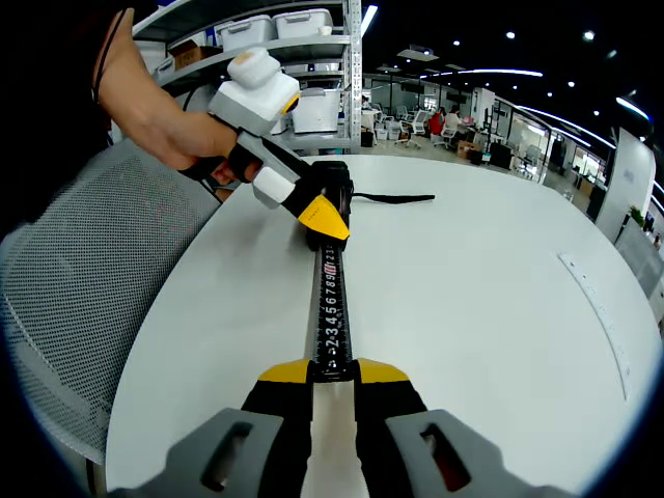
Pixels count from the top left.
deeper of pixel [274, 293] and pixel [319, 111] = pixel [319, 111]
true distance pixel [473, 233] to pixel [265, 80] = 30.9 centimeters
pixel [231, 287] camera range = 19.8 centimeters
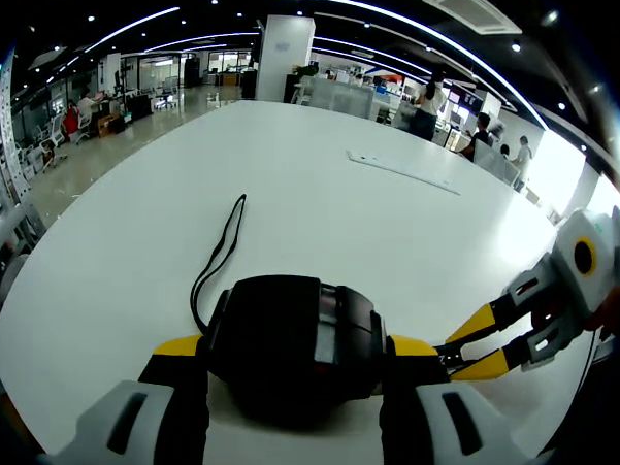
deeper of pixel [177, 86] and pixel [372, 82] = pixel [372, 82]
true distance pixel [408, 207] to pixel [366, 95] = 137.6 centimeters
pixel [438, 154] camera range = 73.3 centimeters
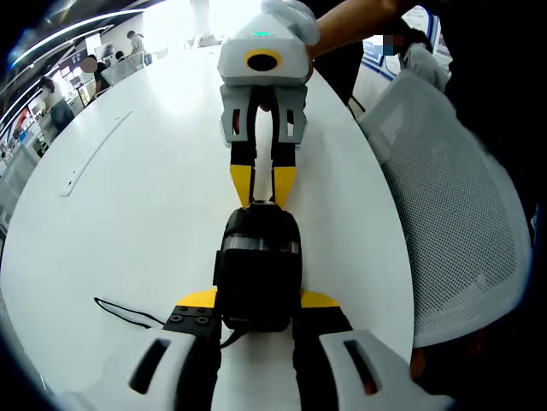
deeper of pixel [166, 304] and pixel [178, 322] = pixel [166, 304]
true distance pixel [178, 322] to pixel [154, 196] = 18.1 centimeters
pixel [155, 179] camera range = 21.4 centimeters
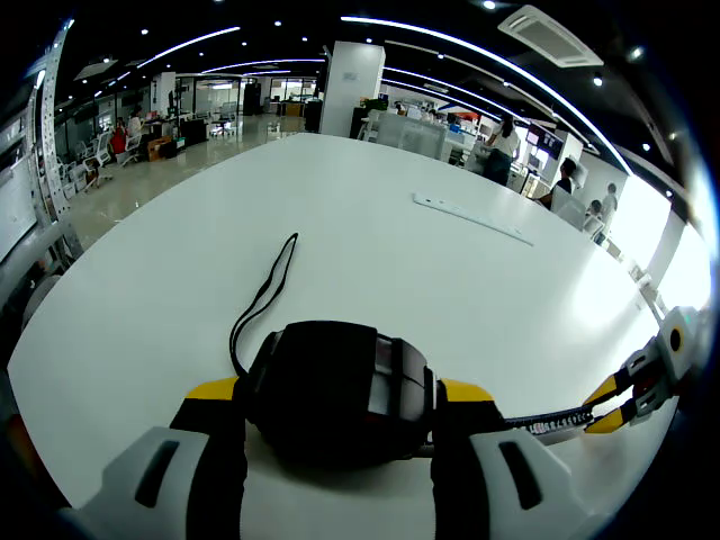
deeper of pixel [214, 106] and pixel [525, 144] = pixel [214, 106]
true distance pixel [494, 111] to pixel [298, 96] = 528.8 centimeters
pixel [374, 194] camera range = 40.8 centimeters
